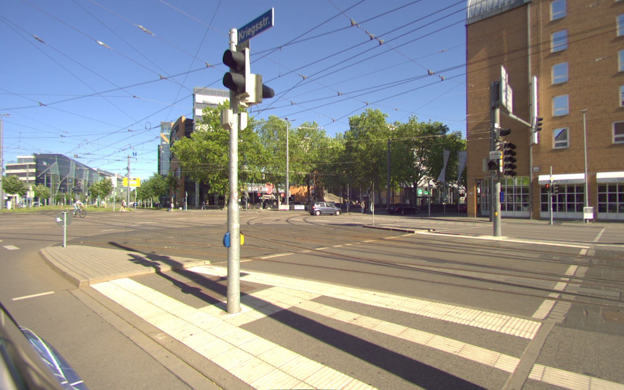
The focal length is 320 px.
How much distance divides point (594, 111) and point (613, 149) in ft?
10.9

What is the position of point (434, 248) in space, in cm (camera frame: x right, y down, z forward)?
(393, 165, 1001)

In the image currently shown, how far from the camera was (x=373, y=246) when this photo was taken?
411 inches

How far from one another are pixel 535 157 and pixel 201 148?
49312 millimetres

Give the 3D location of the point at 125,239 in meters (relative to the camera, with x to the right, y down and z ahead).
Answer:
(-7.21, 1.76, 12.87)

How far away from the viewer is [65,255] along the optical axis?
7.99 metres

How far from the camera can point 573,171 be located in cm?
2713

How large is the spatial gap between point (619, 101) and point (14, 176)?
8187 cm

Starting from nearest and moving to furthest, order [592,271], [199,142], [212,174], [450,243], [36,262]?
[592,271] → [36,262] → [450,243] → [199,142] → [212,174]

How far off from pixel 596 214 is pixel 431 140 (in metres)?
38.9

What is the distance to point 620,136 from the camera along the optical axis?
25.3 m

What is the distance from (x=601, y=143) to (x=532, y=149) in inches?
181

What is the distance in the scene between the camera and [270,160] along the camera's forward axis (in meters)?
66.1

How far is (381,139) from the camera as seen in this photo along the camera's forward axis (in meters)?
61.5

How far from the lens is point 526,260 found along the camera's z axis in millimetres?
7915

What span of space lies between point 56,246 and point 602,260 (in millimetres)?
15612

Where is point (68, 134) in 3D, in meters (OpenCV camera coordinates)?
(-17.20, -4.18, 23.40)

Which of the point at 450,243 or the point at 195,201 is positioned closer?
the point at 450,243

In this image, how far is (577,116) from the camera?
88.8 ft

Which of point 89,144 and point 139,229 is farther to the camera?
point 89,144

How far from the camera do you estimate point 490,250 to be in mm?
9946

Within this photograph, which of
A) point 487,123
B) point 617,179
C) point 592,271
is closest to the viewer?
point 592,271

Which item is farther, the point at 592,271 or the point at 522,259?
the point at 522,259
